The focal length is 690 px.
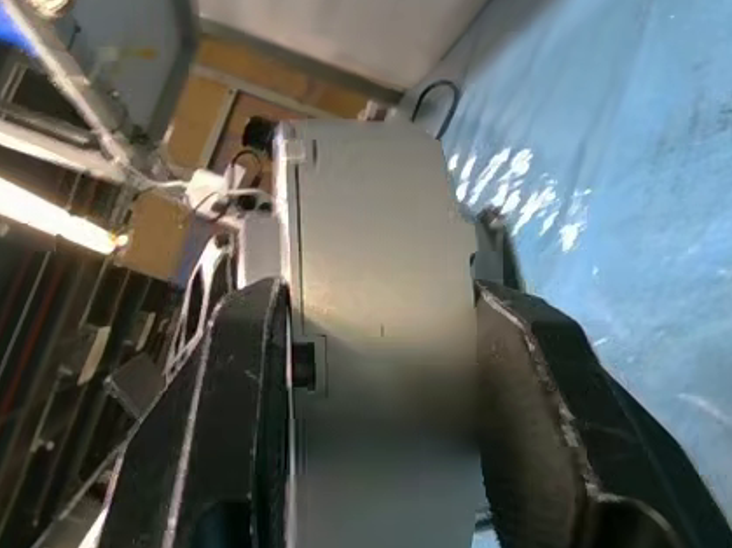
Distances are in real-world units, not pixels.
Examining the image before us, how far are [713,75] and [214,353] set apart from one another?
312 millimetres

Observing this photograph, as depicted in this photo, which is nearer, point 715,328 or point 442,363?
point 442,363

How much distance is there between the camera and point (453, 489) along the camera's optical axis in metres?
0.096

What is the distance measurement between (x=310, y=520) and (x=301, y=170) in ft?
0.158

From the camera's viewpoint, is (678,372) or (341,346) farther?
(678,372)

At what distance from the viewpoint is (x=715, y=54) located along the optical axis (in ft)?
1.057

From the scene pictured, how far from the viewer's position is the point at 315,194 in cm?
9.8

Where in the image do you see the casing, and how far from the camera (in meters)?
[386,383], 0.091 meters

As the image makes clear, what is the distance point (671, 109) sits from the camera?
34.2 cm

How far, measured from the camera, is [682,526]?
0.064 meters

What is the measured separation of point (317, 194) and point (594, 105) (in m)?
0.375

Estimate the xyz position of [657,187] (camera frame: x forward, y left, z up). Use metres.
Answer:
(0.326, -0.132, 0.040)

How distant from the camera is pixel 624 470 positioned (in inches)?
2.63

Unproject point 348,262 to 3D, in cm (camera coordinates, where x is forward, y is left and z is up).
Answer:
(9.3, 0.3, 0.2)

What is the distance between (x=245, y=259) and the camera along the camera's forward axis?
5.68 inches

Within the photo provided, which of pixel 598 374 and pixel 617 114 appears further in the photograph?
pixel 617 114

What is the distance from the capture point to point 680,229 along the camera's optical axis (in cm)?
29.8

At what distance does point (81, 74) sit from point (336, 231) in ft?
1.716
